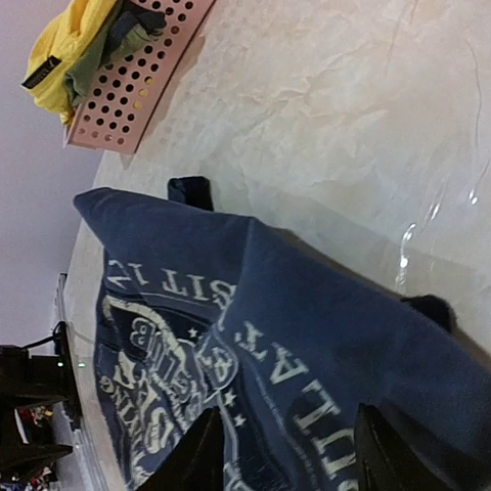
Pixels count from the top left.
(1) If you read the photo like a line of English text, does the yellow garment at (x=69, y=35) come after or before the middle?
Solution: before
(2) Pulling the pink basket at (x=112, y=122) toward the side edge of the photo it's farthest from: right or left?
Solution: right
